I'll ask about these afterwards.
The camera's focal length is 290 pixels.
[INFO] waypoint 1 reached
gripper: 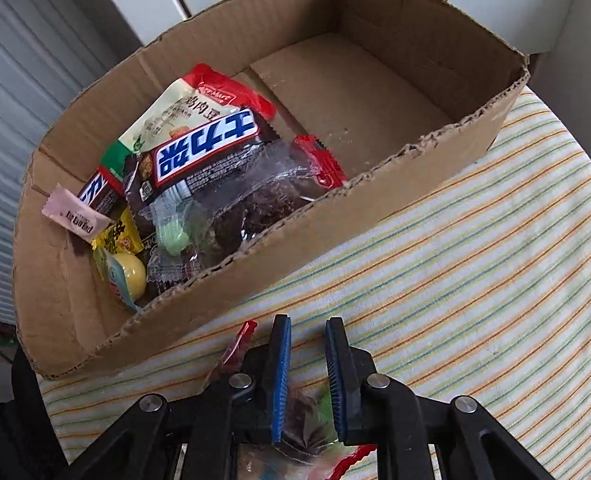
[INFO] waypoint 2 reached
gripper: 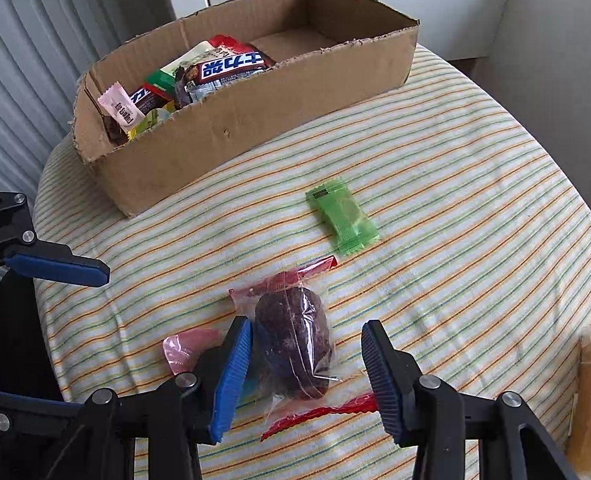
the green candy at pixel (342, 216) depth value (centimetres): 14.4
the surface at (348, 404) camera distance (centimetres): 10.6
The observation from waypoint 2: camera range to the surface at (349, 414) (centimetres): 10.5
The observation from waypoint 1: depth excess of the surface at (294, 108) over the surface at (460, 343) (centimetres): 5.1
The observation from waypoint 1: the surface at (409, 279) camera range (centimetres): 10.5
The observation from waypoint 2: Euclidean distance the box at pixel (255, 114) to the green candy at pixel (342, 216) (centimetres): 7.3
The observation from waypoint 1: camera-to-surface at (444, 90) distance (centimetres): 11.7
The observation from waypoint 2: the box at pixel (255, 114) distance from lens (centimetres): 14.5
